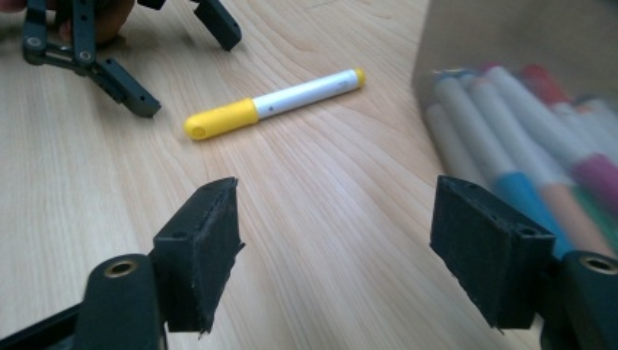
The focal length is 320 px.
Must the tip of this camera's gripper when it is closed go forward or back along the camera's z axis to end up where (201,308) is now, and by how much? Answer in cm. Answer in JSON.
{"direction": "back", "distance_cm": 4.6}

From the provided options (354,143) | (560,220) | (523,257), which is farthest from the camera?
(354,143)

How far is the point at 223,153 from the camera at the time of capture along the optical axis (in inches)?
8.00

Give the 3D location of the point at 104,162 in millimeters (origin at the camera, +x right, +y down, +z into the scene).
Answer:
(-127, -8, 195)

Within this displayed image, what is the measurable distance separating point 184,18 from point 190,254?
30.1 centimetres

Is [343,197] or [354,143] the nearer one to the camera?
[343,197]

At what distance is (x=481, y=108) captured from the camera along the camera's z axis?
189 millimetres

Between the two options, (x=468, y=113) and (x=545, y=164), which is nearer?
(x=545, y=164)

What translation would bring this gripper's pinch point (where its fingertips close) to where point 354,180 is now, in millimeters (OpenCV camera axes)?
(20, -3, 82)

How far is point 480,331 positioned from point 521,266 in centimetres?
10.2

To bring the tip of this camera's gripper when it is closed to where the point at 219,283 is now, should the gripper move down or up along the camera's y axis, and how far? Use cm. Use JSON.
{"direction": "down", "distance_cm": 2.0}

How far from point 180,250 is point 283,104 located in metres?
0.166

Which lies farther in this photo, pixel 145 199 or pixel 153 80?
pixel 153 80

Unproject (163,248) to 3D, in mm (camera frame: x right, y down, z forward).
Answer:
(-29, 15, 64)

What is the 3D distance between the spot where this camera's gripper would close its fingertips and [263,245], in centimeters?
7.1

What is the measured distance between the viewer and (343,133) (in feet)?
0.712

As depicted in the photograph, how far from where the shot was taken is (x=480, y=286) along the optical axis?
77 millimetres

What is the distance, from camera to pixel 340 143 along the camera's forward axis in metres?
0.212

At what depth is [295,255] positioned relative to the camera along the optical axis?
0.165 metres

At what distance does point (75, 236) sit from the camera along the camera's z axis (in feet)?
0.544

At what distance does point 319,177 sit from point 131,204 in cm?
10.9

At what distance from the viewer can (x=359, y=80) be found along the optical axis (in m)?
0.238

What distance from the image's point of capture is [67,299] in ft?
0.484

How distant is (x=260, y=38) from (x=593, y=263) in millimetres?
279

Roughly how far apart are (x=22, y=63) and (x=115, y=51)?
0.221ft

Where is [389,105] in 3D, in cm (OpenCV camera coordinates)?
(6.0, -5.2, 23.6)

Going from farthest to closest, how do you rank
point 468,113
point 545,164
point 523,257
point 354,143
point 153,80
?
point 153,80
point 354,143
point 468,113
point 545,164
point 523,257
